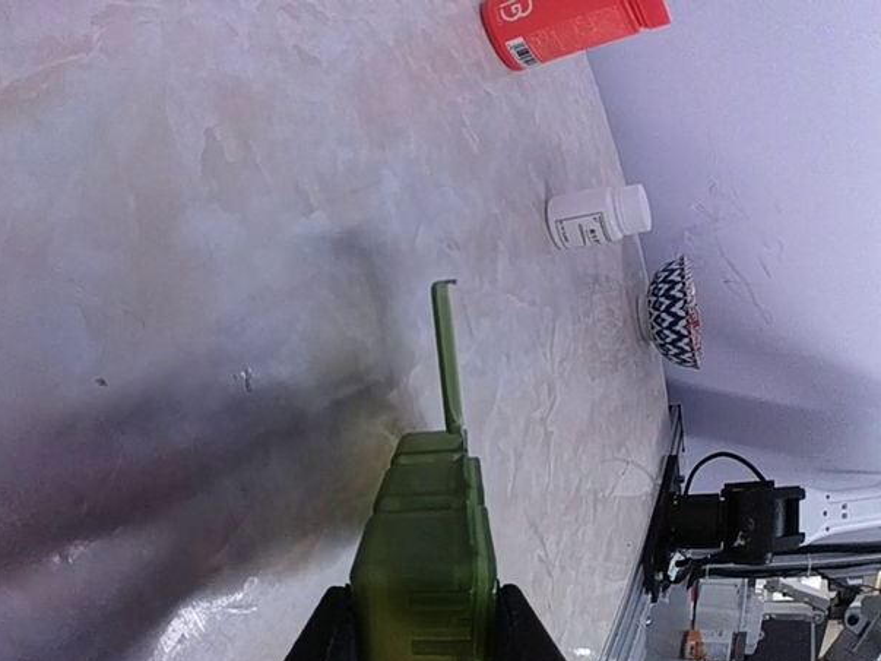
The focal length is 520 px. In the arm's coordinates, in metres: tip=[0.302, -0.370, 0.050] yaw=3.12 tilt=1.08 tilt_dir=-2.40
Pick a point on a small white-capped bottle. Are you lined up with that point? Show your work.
Small white-capped bottle: at (599, 215)
Going straight down, the gripper lands at: (282, 575)
Gap right in the picture ≈ 0.187 m
Gap up in the picture ≈ 0.160 m
Picture right, in the arm's axes = (cos(yaw), sin(yaw)) = (cos(3.12), sin(3.12)) = (-1.000, 0.022)
Picture up, in the arm's axes = (-sin(yaw), cos(yaw)) = (-0.022, -1.000)
Move = gap right × picture right + gap up × picture up = 0.187 × (-1.000, 0.022) + 0.160 × (-0.022, -1.000) = (-0.191, -0.156) m
Target = tip + move = (0.302, -0.370) + (-0.191, -0.156) = (0.111, -0.526) m
Distance to move = √((-0.191)² + (-0.156)²) = 0.247 m
Lined up (within 0.02 m)? 0.247 ≥ 0.02, so no
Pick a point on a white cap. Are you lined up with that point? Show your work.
White cap: at (633, 208)
Going straight down, the gripper lands at: (282, 575)
Gap right in the picture ≈ 0.189 m
Gap up in the picture ≈ 0.161 m
Picture right, in the arm's axes = (cos(yaw), sin(yaw)) = (cos(3.12), sin(3.12)) = (-1.000, 0.022)
Picture up, in the arm's axes = (-sin(yaw), cos(yaw)) = (-0.022, -1.000)
Move = gap right × picture right + gap up × picture up = 0.189 × (-1.000, 0.022) + 0.161 × (-0.022, -1.000) = (-0.193, -0.157) m
Target = tip + move = (0.302, -0.370) + (-0.193, -0.157) = (0.109, -0.527) m
Distance to move = √((-0.193)² + (-0.157)²) = 0.249 m
Lined up (within 0.02 m)? 0.249 ≥ 0.02, so no
